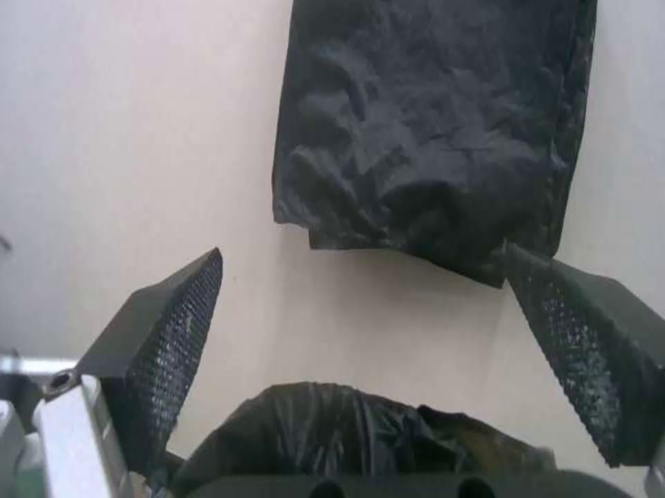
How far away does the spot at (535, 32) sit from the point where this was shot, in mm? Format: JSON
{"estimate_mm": 342}
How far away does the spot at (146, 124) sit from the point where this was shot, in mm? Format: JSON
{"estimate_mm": 566}
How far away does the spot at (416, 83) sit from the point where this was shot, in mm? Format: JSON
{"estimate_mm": 382}
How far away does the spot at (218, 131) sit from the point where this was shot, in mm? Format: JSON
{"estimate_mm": 525}
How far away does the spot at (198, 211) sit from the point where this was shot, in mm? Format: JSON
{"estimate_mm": 551}
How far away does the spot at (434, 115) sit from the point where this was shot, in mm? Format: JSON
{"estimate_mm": 374}
